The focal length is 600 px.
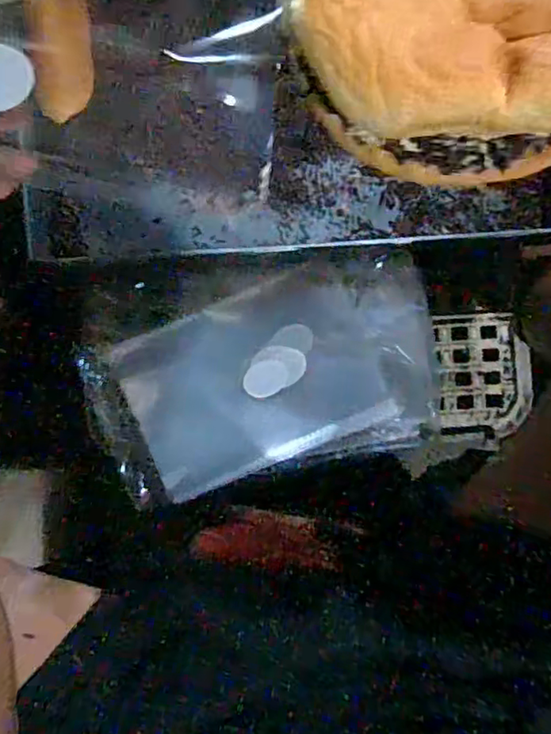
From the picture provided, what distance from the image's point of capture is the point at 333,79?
0.205m

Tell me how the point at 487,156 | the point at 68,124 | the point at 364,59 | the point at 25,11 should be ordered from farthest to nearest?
1. the point at 68,124
2. the point at 25,11
3. the point at 487,156
4. the point at 364,59

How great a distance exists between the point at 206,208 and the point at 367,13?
354mm

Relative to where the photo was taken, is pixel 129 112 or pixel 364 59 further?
pixel 129 112

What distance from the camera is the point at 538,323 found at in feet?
1.810

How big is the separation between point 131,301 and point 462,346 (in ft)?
0.993

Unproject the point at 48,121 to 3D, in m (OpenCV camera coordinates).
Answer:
(-0.188, -0.204, 0.474)

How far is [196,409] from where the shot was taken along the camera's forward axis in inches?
20.98

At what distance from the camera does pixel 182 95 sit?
527mm

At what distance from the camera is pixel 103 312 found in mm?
506

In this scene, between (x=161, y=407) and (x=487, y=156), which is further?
(x=161, y=407)

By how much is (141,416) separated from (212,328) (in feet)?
0.329

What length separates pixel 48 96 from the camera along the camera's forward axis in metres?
0.471

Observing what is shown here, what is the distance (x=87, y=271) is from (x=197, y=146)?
6.12 inches

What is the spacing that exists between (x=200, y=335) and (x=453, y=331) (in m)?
0.231

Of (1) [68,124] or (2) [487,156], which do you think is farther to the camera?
(1) [68,124]

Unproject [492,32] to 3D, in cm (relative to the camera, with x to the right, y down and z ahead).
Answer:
(7.4, -11.5, 20.7)

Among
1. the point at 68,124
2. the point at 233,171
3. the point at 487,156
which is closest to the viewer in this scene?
the point at 487,156

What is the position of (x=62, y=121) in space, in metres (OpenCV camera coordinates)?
(-0.179, -0.206, 0.482)

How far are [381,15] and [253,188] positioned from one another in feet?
1.159

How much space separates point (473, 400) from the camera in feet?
1.834

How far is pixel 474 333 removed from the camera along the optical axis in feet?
1.838

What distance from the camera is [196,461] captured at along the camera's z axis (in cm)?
53.1
